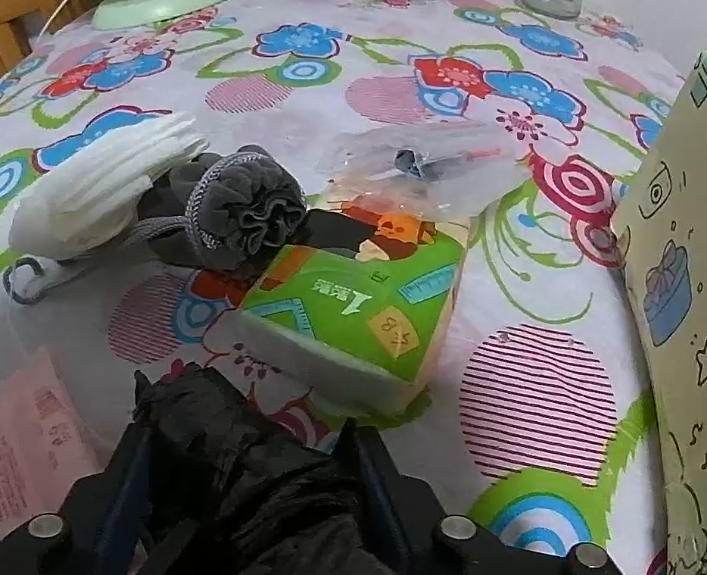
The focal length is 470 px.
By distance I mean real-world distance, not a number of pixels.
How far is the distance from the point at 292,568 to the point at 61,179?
0.144m

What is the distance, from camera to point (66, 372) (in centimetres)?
13.7

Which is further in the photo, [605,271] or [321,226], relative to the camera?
[605,271]

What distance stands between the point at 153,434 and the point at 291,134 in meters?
0.173

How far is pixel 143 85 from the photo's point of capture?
0.922ft

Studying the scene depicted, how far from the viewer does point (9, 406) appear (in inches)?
4.76

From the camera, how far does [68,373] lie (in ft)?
0.448

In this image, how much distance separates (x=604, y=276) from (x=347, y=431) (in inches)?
5.00

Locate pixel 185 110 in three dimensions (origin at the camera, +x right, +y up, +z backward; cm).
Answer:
(-9.5, 10.7, -25.0)

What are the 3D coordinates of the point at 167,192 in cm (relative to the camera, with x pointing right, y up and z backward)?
(-6.4, 3.4, -15.3)

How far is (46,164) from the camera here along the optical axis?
222 millimetres

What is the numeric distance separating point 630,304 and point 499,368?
67 mm

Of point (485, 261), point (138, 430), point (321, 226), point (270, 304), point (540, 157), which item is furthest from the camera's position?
point (540, 157)

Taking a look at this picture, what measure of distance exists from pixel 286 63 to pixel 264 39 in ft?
0.192

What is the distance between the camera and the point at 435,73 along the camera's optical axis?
282 millimetres

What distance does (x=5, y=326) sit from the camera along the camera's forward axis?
0.485ft

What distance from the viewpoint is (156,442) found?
100 millimetres

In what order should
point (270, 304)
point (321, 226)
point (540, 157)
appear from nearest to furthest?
point (270, 304)
point (321, 226)
point (540, 157)

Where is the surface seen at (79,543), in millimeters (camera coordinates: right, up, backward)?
(-45, -45, -61)

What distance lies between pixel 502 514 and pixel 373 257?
0.083 m

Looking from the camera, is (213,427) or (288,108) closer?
(213,427)

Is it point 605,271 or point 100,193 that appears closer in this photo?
point 100,193

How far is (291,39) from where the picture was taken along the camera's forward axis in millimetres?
327
